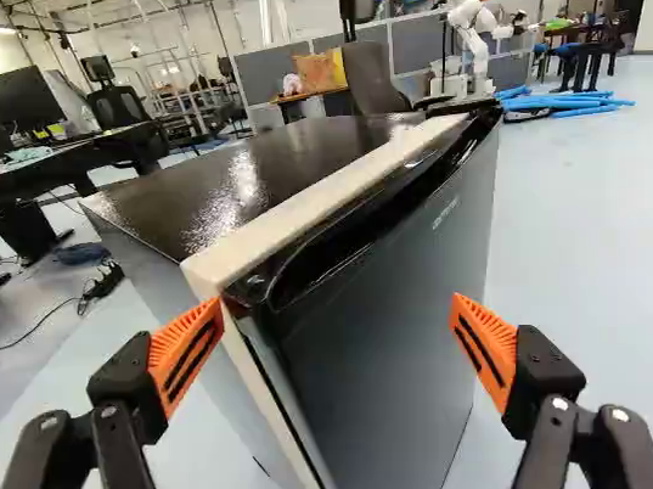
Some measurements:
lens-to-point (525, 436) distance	11 centimeters
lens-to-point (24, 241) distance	250 centimeters
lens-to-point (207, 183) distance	35 centimeters
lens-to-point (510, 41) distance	310 centimeters
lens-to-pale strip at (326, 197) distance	24 centimeters
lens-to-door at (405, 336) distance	30 centimeters
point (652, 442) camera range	9 centimeters
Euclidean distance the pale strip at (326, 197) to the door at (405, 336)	17 centimeters
